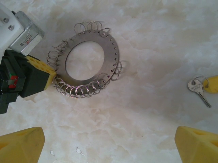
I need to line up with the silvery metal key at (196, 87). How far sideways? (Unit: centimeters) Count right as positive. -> 12.4
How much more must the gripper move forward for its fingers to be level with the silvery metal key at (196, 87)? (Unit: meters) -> 0.097
